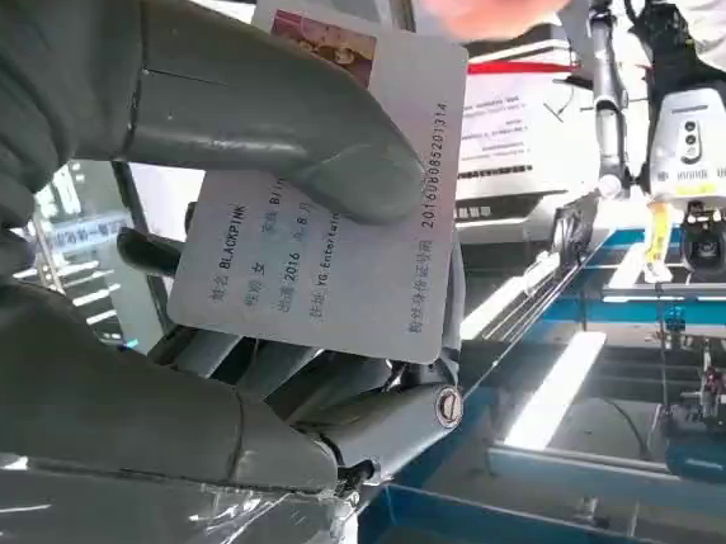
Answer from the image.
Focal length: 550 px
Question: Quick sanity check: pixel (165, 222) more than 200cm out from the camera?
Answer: yes

